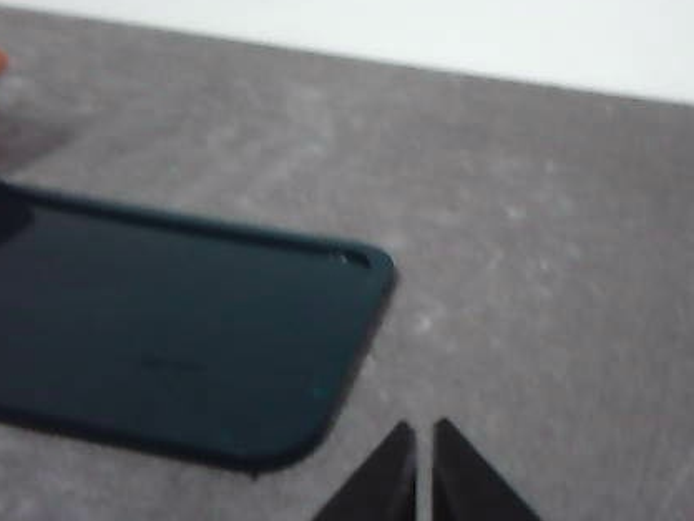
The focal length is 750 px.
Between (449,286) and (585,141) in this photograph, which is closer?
(449,286)

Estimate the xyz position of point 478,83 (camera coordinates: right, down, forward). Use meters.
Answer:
(0.120, -0.162, 0.675)

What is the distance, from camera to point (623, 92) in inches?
26.40

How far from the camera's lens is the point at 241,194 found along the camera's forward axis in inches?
18.39

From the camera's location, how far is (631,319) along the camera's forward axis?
36.3cm

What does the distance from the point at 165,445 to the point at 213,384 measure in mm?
37

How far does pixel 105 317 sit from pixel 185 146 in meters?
0.203

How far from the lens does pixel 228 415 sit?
11.62 inches

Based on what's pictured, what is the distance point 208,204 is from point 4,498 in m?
0.223

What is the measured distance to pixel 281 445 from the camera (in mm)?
279

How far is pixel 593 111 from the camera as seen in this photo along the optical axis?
0.627m

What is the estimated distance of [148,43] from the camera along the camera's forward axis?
725 mm

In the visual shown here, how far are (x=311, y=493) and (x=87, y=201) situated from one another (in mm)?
246

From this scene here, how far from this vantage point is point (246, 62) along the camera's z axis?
0.694m

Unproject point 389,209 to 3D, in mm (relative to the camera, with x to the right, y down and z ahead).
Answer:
(26, -31, 457)

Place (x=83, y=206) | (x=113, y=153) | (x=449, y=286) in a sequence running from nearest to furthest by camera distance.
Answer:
(x=449, y=286) < (x=83, y=206) < (x=113, y=153)

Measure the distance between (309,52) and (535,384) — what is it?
1.631 feet

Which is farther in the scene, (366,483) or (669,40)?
(669,40)

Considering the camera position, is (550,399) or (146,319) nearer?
(550,399)

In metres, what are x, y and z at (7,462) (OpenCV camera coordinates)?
(-0.120, 0.072, 0.280)

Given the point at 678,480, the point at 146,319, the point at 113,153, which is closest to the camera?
the point at 678,480

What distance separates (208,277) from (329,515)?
0.297 metres

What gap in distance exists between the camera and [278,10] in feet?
2.415
